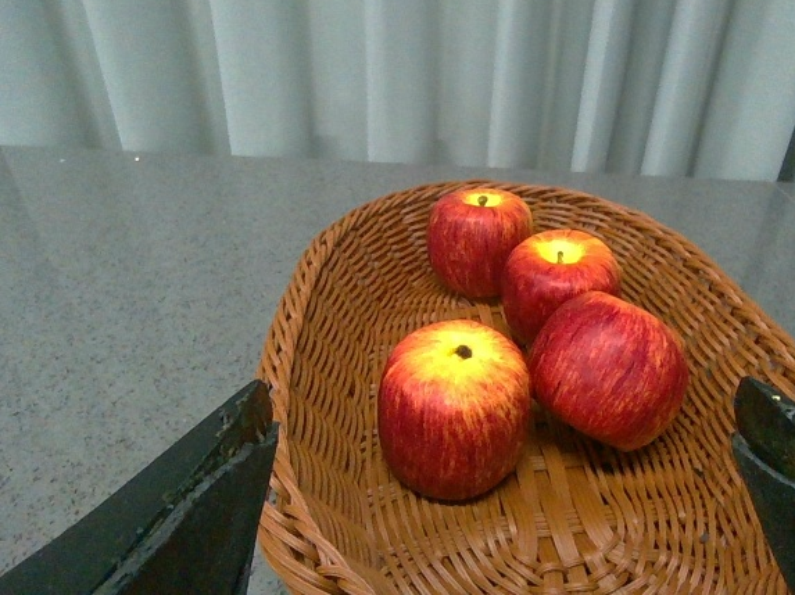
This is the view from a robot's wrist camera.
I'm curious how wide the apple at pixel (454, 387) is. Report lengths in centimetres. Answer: 6cm
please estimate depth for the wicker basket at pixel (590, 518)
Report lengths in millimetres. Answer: 235mm
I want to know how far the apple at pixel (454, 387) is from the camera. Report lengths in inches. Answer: 9in
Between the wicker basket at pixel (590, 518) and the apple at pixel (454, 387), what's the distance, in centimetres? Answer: 8cm
